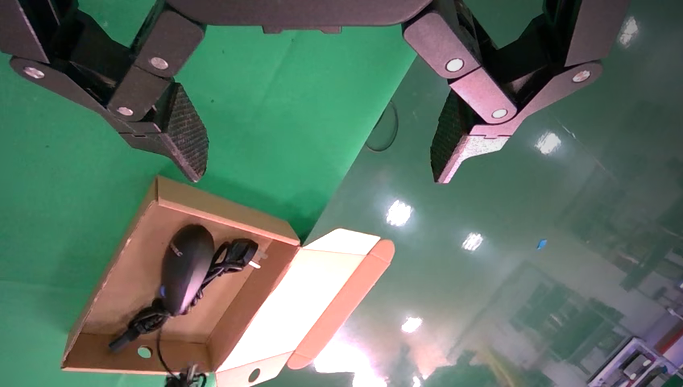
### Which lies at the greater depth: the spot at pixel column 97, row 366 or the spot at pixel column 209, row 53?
the spot at pixel column 97, row 366

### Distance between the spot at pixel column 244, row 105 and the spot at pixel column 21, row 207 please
23.7 centimetres

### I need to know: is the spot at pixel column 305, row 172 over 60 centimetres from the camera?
no

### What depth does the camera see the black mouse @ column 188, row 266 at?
39.4 centimetres

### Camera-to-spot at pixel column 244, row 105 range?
38.7 centimetres

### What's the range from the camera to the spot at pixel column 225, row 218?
38.6 centimetres

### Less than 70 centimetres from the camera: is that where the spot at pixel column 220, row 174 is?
yes

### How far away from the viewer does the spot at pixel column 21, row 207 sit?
33.8 centimetres

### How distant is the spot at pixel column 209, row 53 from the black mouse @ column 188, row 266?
23.0 centimetres

